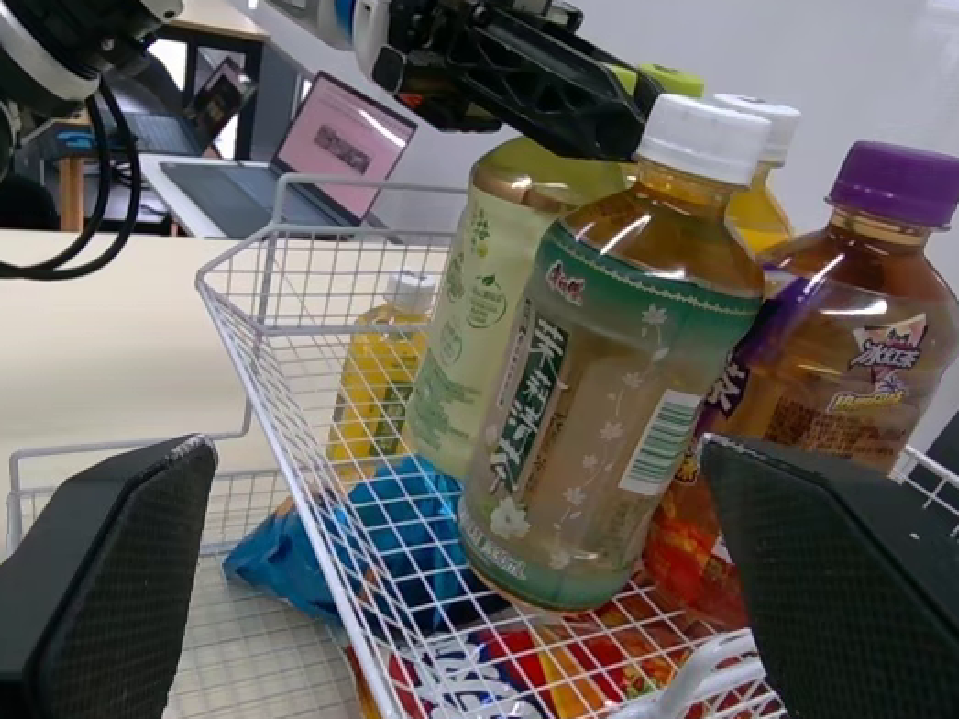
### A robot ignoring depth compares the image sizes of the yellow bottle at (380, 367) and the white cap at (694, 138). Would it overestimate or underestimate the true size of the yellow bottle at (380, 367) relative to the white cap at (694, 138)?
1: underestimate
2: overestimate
1: underestimate

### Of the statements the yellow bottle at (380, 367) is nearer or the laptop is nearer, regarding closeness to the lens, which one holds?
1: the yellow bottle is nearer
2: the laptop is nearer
1: the yellow bottle is nearer

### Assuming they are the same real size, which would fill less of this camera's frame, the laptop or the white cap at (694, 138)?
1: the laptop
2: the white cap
1: the laptop

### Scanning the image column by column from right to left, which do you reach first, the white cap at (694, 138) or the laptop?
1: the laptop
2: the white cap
2: the white cap

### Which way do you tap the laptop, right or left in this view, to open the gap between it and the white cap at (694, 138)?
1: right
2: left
2: left

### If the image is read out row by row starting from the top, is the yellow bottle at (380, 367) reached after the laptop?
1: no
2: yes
2: yes

